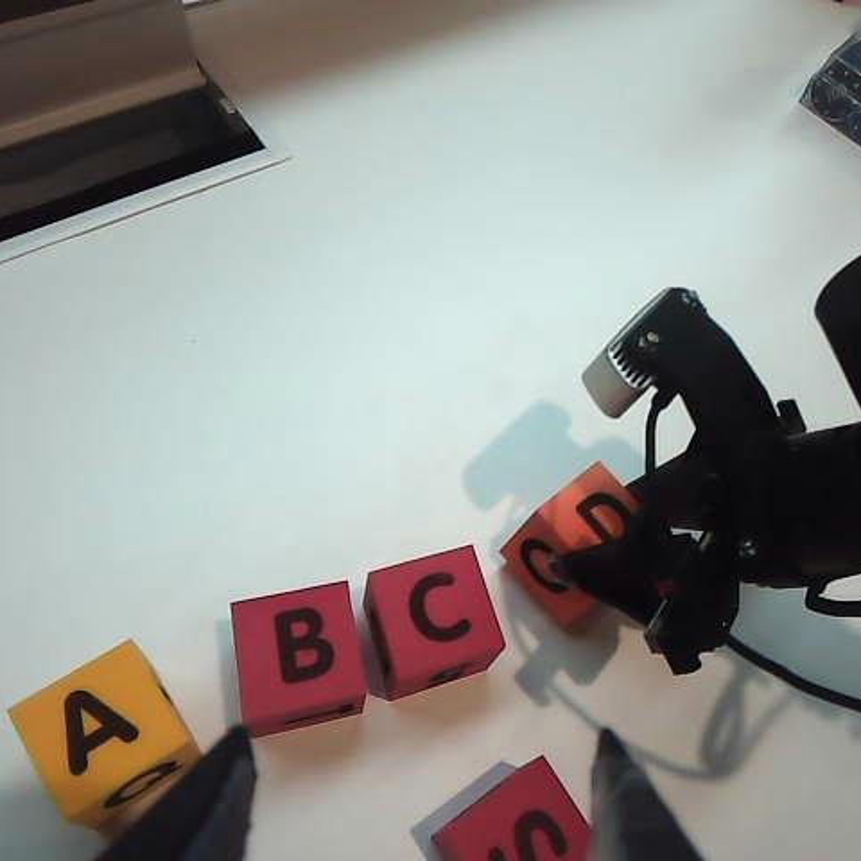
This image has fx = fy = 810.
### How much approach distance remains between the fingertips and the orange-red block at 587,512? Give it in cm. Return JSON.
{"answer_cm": 26.0}

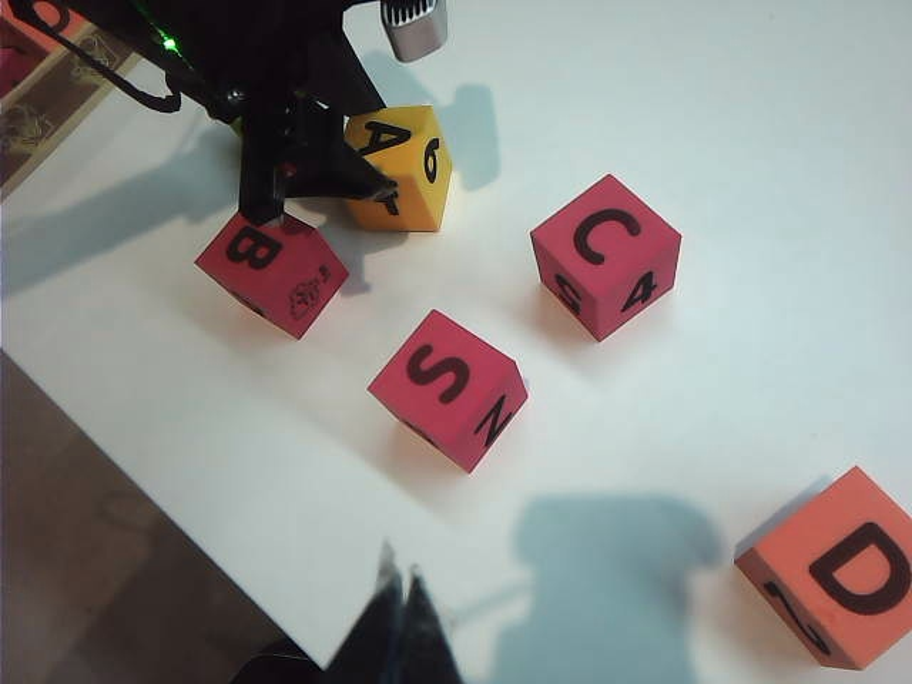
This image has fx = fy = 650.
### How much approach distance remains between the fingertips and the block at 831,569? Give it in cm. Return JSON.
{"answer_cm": 9.7}

